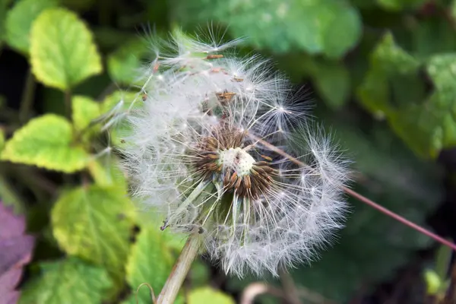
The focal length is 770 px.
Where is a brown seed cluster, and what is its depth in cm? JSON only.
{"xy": [228, 173], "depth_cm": 13.5}
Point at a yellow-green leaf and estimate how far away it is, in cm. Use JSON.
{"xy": [95, 226], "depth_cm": 16.9}
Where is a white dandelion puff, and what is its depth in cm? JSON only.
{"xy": [233, 157], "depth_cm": 13.6}
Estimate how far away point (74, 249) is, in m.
0.168
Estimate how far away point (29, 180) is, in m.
0.189
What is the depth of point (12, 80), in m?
0.209
